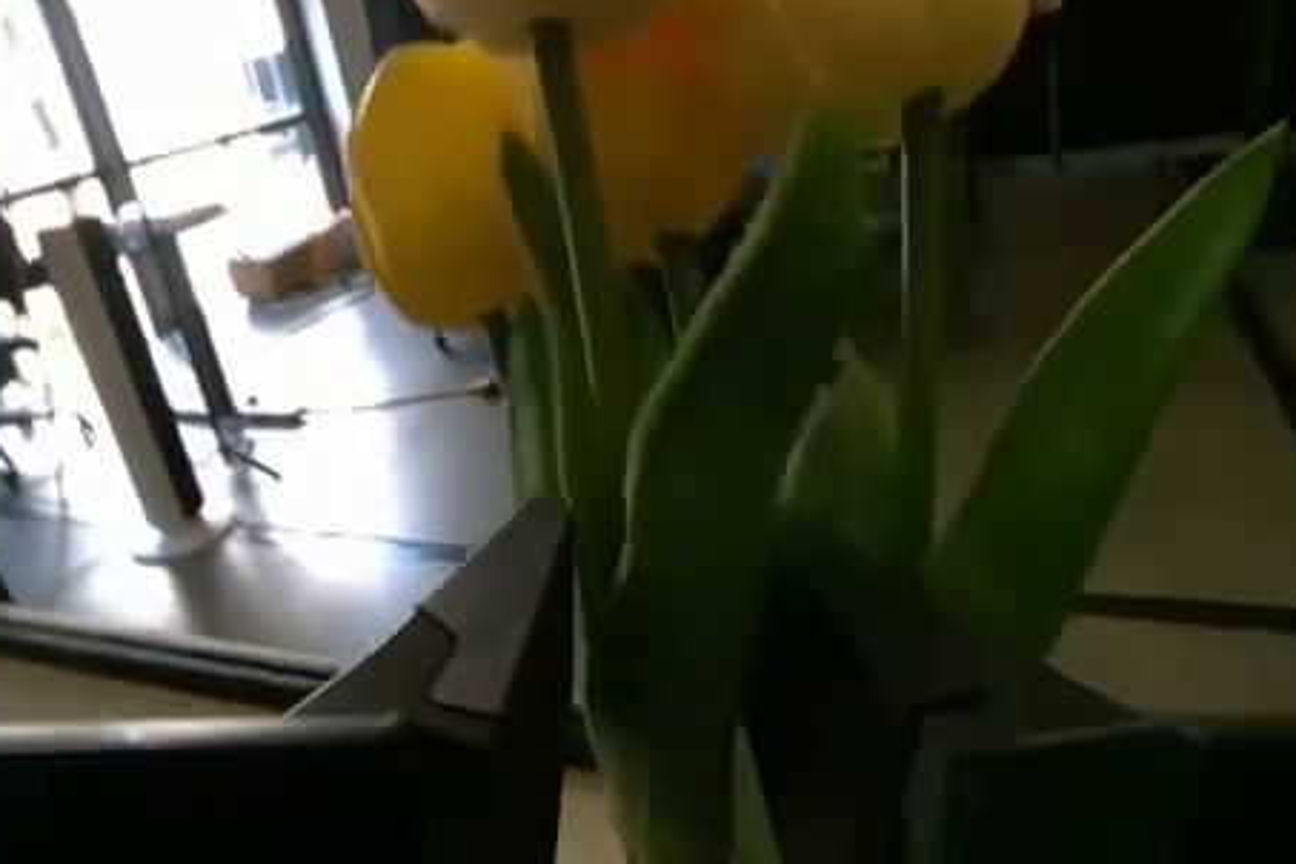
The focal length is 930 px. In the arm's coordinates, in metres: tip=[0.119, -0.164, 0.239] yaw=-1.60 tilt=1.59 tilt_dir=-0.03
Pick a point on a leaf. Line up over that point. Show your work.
Leaf: at (708, 516)
Spot straight below the gripper: (666, 530)
Gap right in the picture ≈ 0.004 m
Gap up in the picture ≈ -0.023 m
Picture right, in the arm's axes = (cos(yaw), sin(yaw)) = (cos(-1.60), sin(-1.60)) = (-0.029, -1.000)
Picture up, in the arm's axes = (-sin(yaw), cos(yaw)) = (1.000, -0.029)
Move = gap right × picture right + gap up × picture up = 0.004 × (-0.029, -1.000) + (-0.023) × (1.000, -0.029) = (-0.023, -0.003) m
New position = tip + move = (0.119, -0.164) + (-0.023, -0.003) = (0.096, -0.167) m
Length of the move = √((-0.023)² + (-0.003)²) = 0.023 m
Lined up before moving (within 0.02 m)? 0.023 ≥ 0.02, so no
